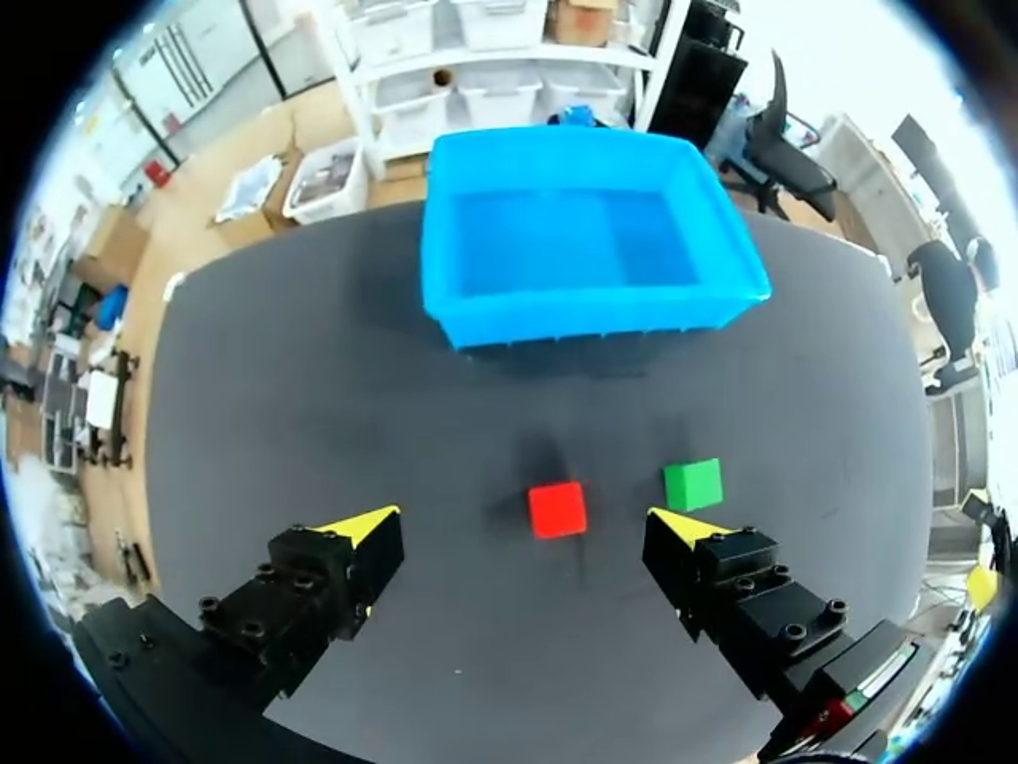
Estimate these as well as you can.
distance camera the red cube near (557, 510)
In cm, please. Reply in plain English.
Roughly 18.6 centimeters.
In the real world, how wide is the red cube near (557, 510)? In cm, please. Reply in plain English.
It measures about 3.2 centimeters.
please estimate depth for the green cube near (694, 484)
In cm, please. Reply in plain English.
Approximately 19.1 centimeters.
